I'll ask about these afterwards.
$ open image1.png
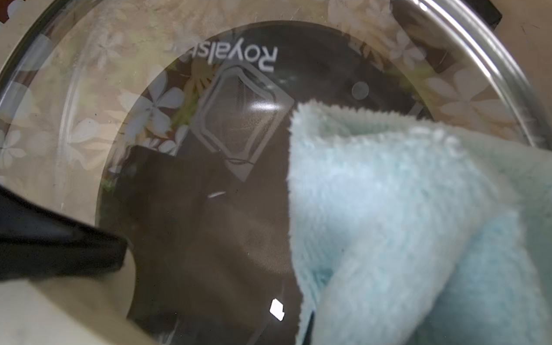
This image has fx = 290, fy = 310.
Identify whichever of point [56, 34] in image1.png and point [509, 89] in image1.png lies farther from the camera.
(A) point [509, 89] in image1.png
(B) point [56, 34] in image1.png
(B) point [56, 34] in image1.png

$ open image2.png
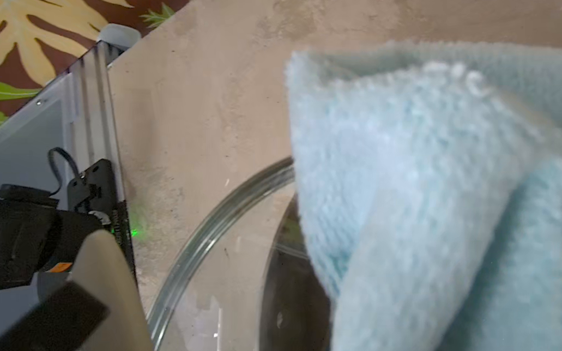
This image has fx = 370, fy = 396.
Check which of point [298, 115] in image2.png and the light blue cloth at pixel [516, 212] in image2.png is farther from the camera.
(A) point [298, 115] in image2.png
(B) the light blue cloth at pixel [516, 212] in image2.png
(A) point [298, 115] in image2.png

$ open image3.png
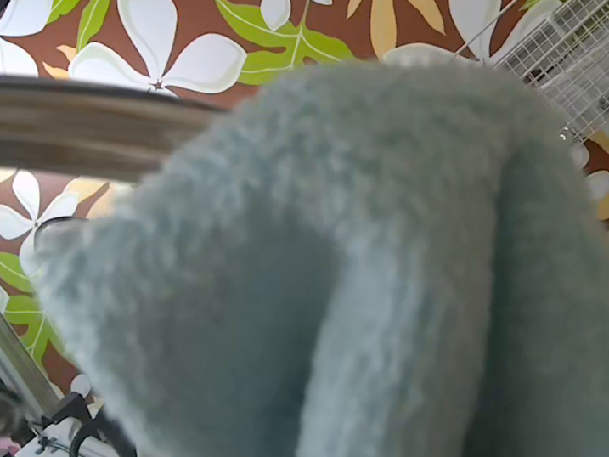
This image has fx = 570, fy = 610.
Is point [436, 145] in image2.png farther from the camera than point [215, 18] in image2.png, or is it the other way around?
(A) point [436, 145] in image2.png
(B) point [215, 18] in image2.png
(B) point [215, 18] in image2.png

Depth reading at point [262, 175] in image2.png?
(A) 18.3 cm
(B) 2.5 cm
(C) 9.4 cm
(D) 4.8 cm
(A) 18.3 cm

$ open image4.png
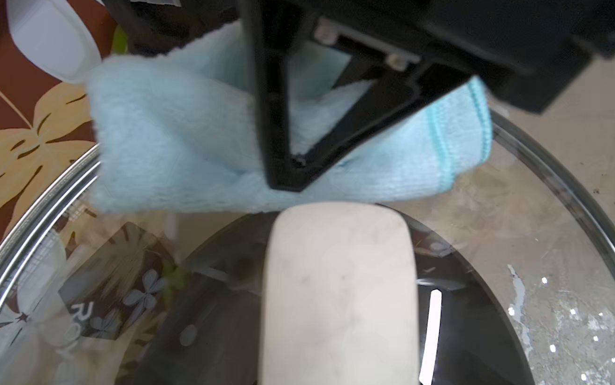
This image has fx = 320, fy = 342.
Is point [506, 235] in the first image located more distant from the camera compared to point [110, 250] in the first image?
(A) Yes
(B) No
(B) No

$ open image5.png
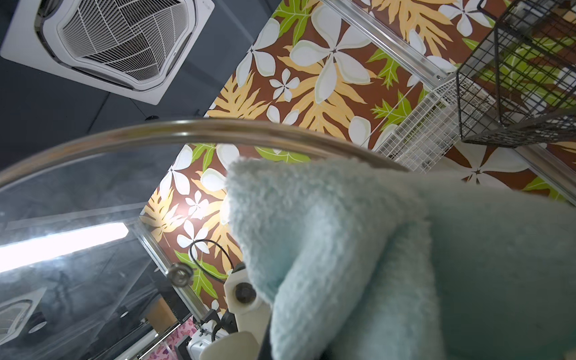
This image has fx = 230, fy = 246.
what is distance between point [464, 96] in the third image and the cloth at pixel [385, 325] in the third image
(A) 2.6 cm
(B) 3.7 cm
(A) 2.6 cm

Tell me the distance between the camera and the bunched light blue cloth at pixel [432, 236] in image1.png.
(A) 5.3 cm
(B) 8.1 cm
(A) 5.3 cm

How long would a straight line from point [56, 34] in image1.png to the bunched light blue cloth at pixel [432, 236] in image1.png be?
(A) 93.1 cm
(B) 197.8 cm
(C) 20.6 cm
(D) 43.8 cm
(C) 20.6 cm

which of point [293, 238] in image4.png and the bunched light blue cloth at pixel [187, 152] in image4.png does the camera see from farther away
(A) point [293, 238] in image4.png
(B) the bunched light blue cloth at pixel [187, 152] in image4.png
(B) the bunched light blue cloth at pixel [187, 152] in image4.png

